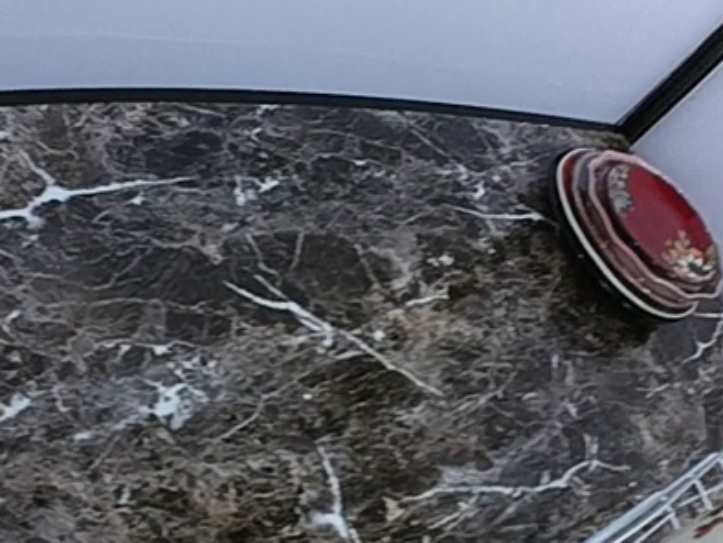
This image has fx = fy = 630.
> Looking at this photo, would you say pixel <39, 356> is nearer to the camera than pixel <424, 11>?
A: No
B: Yes
B
> If I'm looking through this camera, how far away is pixel <235, 428>?
A: 36 cm
B: 56 cm
C: 87 cm
A
> Pick the nearer of pixel <483, 81> and pixel <468, 268>.
A: pixel <483, 81>
B: pixel <468, 268>
B
> Distance, pixel <235, 428> to pixel <437, 167>?
A: 15 cm
B: 7 cm
C: 33 cm
C
> Pixel <15, 400> — depth?
A: 11 cm
B: 31 cm
C: 18 cm
D: 52 cm
B
> Would you say pixel <437, 167> sits under 30 cm away from the camera?
A: No
B: Yes
A
> If you measured straight from pixel <483, 81> to pixel <468, 268> with a ruler, what would you get?
A: 14 cm
B: 26 cm
B
